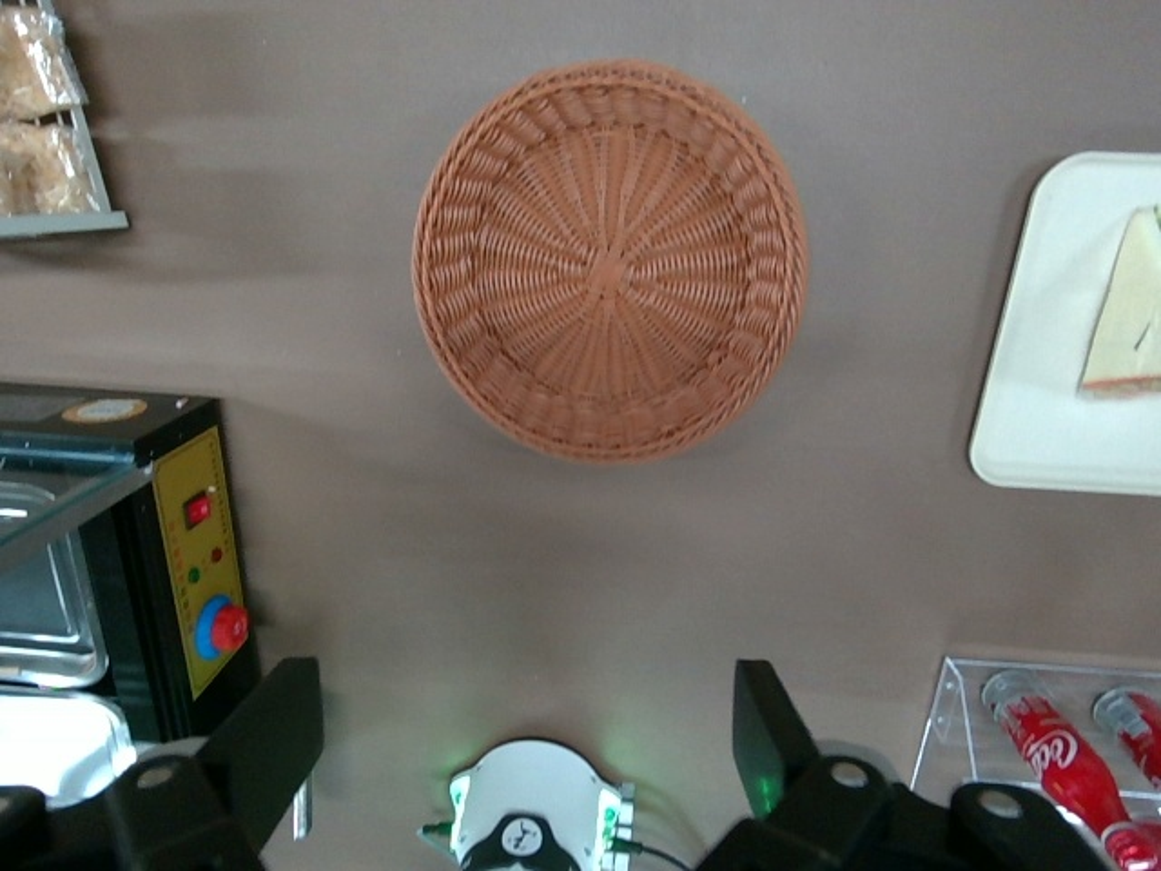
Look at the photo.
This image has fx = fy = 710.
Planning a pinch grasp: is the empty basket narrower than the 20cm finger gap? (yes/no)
no
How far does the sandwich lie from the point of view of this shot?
Approximately 56cm.
